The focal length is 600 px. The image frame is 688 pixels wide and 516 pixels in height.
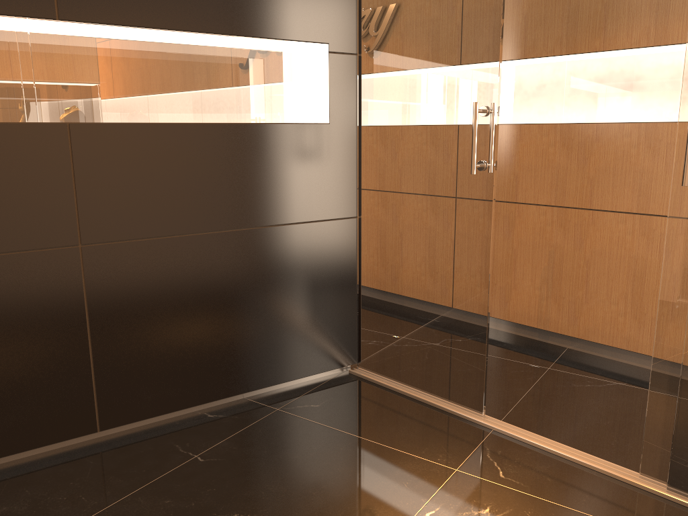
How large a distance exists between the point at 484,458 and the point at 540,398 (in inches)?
29.3

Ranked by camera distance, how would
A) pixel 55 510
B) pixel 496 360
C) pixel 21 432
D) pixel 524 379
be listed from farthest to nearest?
pixel 496 360
pixel 524 379
pixel 21 432
pixel 55 510

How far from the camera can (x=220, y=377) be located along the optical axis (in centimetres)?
306

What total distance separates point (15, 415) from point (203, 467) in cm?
83

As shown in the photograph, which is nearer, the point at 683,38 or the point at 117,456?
the point at 117,456

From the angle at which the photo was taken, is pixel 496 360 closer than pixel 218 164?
No

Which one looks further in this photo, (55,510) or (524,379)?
(524,379)

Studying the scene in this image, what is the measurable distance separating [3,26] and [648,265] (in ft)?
11.2

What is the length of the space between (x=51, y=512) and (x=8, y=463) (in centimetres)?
49

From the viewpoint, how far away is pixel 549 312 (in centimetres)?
393

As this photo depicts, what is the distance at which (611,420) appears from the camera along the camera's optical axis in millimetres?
2957

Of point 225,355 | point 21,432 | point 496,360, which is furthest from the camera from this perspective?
point 496,360

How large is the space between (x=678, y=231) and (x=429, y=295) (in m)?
1.22

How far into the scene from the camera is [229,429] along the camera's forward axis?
9.46 ft

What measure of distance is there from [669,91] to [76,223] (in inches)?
121

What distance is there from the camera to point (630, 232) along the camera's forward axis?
11.4 feet

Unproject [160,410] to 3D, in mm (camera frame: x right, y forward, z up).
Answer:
(-895, 2912, -747)

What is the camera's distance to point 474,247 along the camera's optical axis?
9.30ft

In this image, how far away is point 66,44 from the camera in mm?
2421

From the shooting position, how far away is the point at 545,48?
3682mm

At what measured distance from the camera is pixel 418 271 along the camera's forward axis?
3.10 meters

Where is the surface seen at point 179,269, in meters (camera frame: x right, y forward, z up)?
(-0.79, 2.84, -0.06)

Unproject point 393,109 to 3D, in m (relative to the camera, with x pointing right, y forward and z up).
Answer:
(0.25, 3.06, 0.76)
